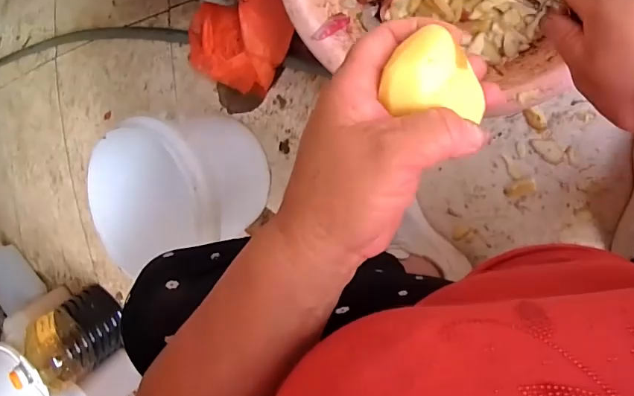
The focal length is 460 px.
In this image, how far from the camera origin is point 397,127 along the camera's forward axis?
0.196 meters

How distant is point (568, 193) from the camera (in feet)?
1.854

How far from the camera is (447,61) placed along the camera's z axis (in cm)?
20.2

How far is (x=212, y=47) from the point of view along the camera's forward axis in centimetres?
69.4

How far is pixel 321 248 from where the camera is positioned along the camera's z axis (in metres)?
0.213

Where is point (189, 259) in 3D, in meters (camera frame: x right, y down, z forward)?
(-0.106, 0.049, 0.366)

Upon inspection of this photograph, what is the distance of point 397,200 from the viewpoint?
202mm

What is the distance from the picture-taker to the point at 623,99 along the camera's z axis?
18.9 centimetres

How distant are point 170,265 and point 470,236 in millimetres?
436

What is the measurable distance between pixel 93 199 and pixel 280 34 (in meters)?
0.367

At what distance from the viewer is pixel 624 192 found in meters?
0.528

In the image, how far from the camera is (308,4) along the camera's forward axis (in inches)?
18.88

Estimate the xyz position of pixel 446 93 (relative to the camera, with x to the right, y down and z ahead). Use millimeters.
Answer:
(60, -50, 207)

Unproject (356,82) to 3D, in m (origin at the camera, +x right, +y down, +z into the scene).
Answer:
(0.018, -0.055, 0.214)
